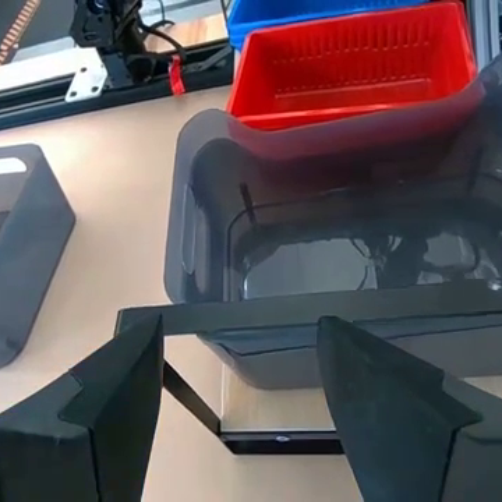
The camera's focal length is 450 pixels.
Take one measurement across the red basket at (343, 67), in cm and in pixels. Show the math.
Real size ≈ 15.7 cm
Edge pixels: (235, 85), (470, 46)
Size in pixels = √((470 − 235)² + (85 − 46)²) = 238 px
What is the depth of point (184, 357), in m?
0.336
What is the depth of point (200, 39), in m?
0.578
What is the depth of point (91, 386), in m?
0.069
